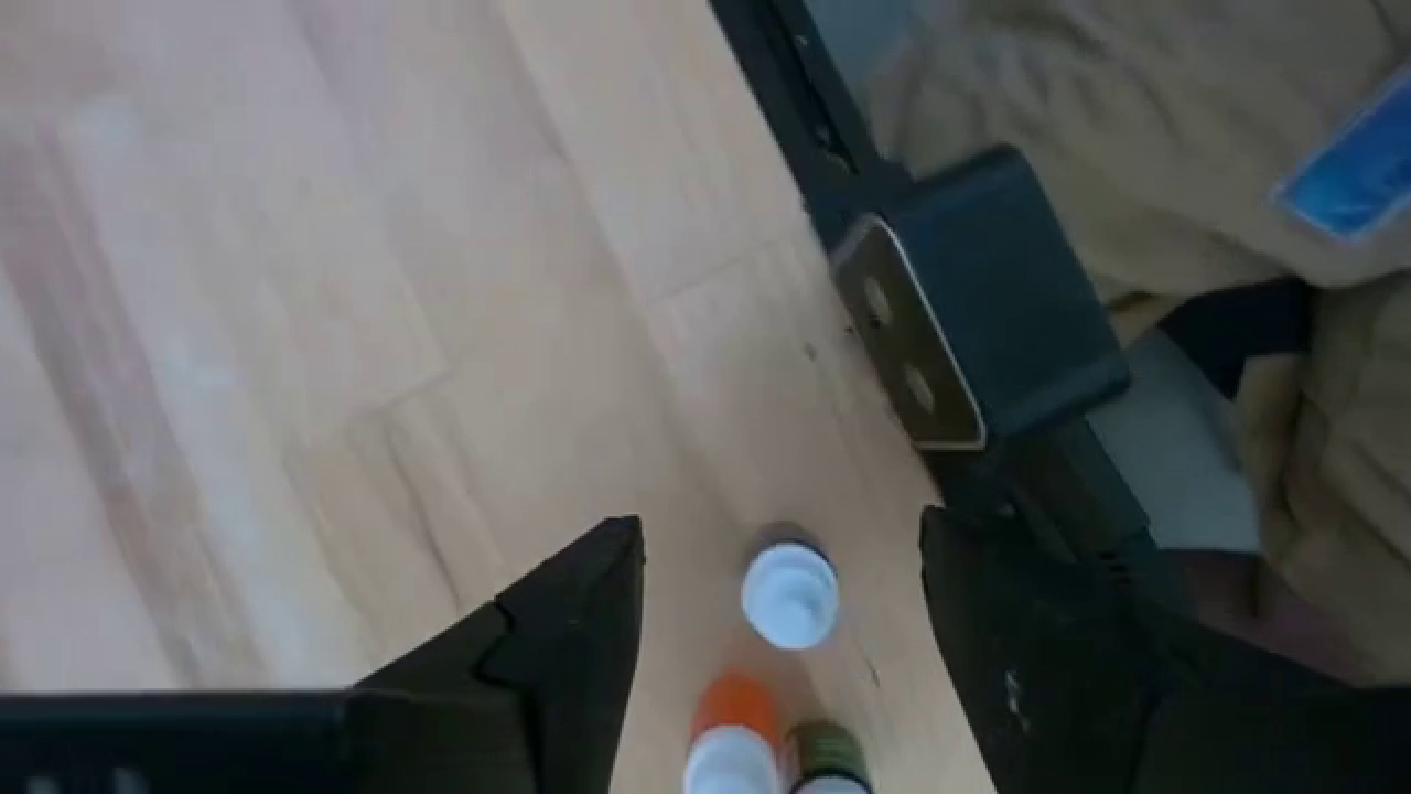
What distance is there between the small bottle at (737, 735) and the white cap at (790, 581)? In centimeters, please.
roughly 3.3 centimetres
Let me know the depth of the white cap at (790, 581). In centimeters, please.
It's roughly 12.7 centimetres from the lens.
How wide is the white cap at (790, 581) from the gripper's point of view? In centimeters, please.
My estimate is 1.7 centimetres.
